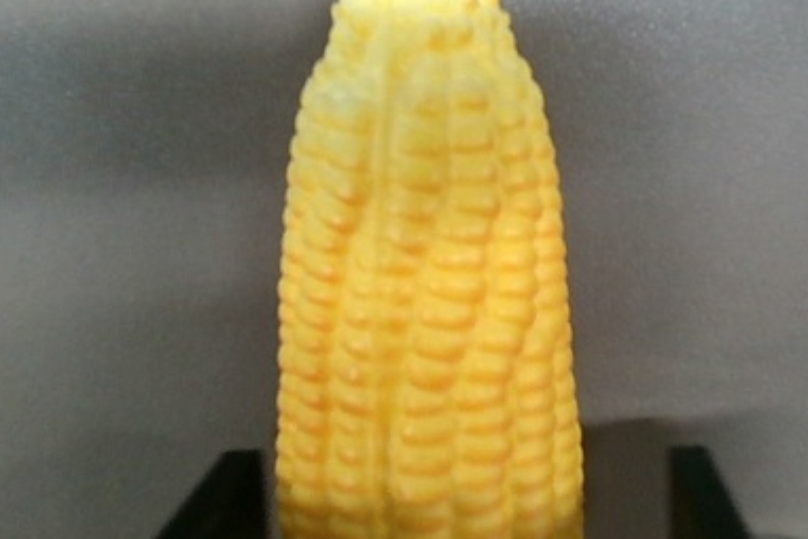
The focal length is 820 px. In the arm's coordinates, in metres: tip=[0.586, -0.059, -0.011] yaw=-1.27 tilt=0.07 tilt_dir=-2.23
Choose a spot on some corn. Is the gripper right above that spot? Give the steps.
Corn: at (429, 457)
Spot straight below the gripper: (468, 471)
Error right in the picture: about -0.004 m
Error up in the picture: about 0.026 m
Picture right, in the arm's axes = (cos(yaw), sin(yaw)) = (cos(-1.27), sin(-1.27)) = (0.296, -0.955)
Picture up, in the arm's axes = (-sin(yaw), cos(yaw)) = (0.955, 0.296)
Move = error right * picture right + error up * picture up = -0.004 * (0.296, -0.955) + 0.026 * (0.955, 0.296) = (0.024, 0.012) m
Target = tip + move = (0.586, -0.059) + (0.024, 0.012) = (0.610, -0.047) m
Distance to move = sqrt(0.024^2 + 0.012^2) = 0.027 m
Lined up (within 0.02 m)? 0.027 >= 0.02, so no
